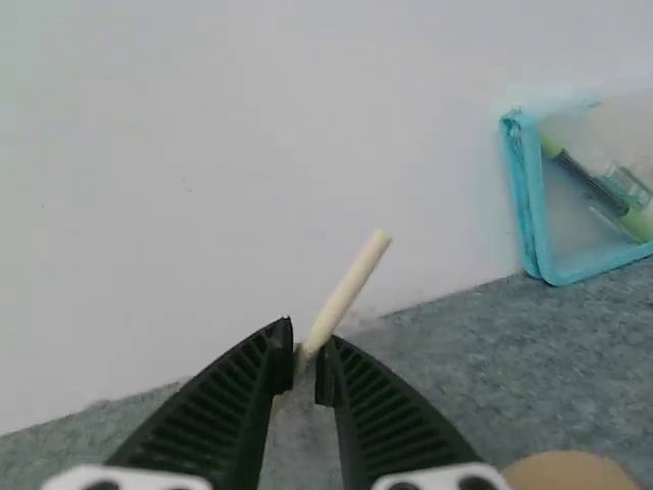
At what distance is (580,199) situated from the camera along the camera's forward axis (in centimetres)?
33.0

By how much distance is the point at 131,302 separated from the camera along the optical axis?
307 mm

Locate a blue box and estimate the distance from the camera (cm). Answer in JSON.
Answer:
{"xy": [571, 195], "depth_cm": 32.7}

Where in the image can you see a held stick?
(349,284)

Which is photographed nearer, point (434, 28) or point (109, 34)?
point (109, 34)

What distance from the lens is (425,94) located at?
30.3cm

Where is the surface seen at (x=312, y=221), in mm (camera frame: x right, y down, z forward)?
(-17, -17, 314)

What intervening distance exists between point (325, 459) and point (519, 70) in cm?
27.2

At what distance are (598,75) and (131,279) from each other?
1.150 feet

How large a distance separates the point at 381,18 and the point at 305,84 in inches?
2.40

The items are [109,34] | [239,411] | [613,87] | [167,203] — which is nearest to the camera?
[239,411]

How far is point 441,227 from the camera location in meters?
0.338

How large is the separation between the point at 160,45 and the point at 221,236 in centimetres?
11.8

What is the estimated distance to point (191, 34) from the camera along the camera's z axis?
261mm

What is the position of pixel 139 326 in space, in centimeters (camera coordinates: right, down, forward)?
(-13.4, 5.5, 31.4)

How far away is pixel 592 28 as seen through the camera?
318 mm

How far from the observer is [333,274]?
1.087ft

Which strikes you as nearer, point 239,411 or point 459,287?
point 239,411

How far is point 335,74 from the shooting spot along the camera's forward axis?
0.939ft
